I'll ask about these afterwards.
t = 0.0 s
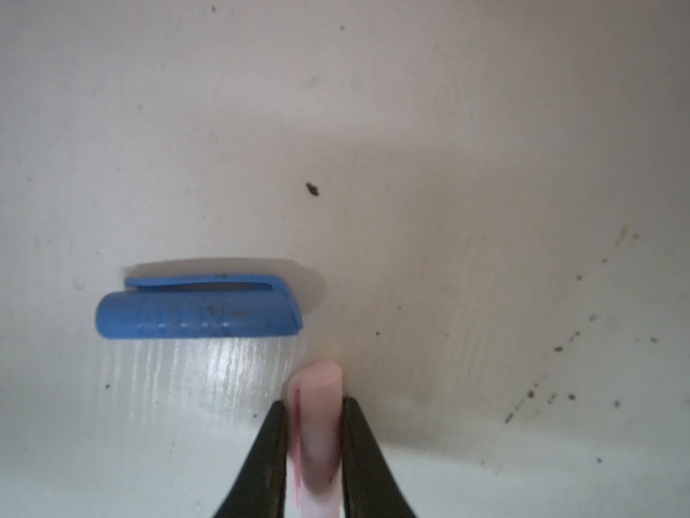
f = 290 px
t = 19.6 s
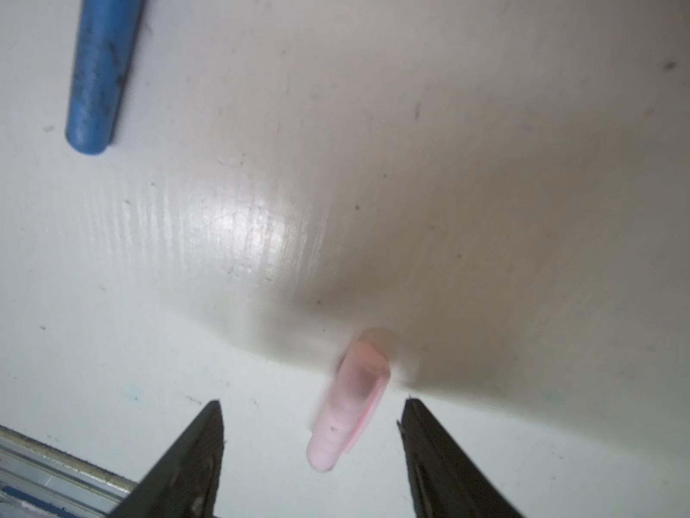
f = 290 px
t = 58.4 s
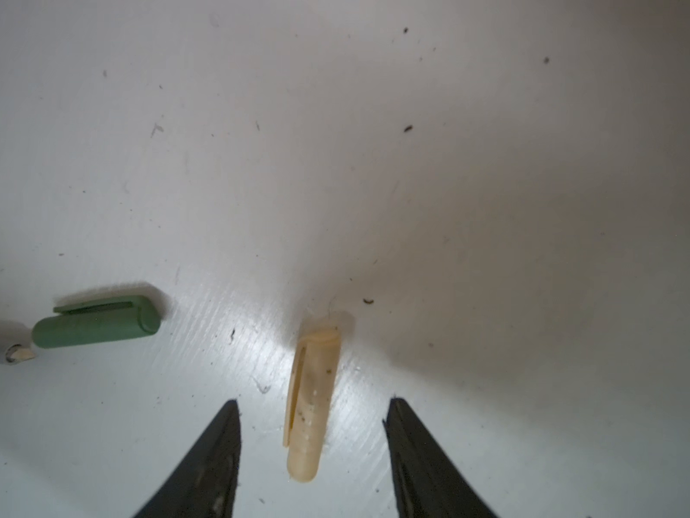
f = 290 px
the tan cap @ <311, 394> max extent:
59 mm
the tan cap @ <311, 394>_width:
18 mm
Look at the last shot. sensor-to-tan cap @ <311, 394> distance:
108 mm
